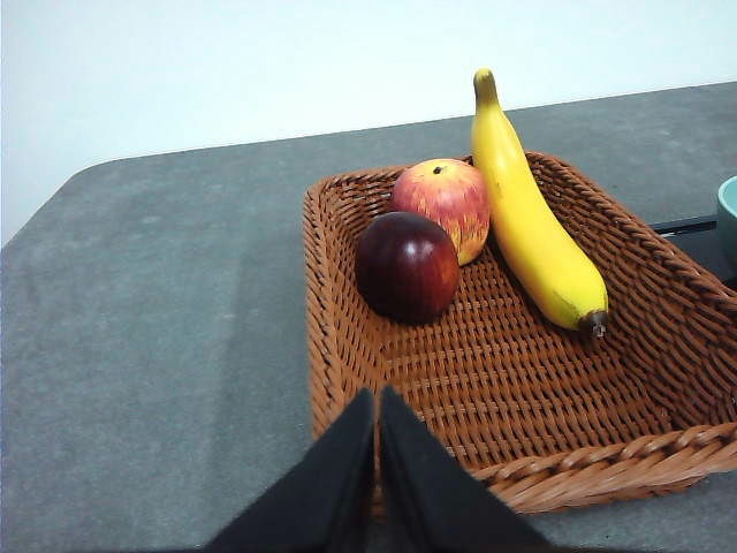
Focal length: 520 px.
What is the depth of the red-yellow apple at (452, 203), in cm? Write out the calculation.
Actual size ~ 6.9 cm
Edge pixels: (408, 169), (487, 231)
Size in pixels = sqrt((487 - 408)**2 + (231 - 169)**2) = 100 px
Depth = focal length * actual size / size in pixels = 520 * 6.9 / 100 = 35.9 cm
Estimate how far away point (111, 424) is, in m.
0.286
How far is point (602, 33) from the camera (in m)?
0.696
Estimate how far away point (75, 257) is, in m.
0.453
